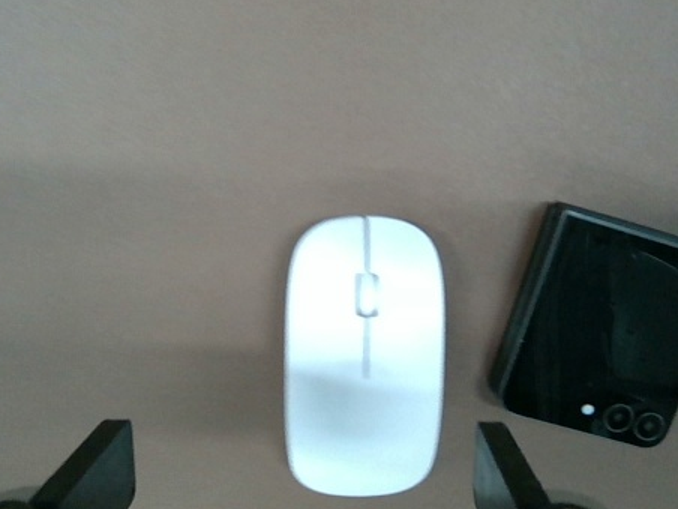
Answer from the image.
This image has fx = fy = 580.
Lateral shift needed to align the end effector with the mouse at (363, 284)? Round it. 2cm right
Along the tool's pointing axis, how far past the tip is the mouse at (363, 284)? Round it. 5cm
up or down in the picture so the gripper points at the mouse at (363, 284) up
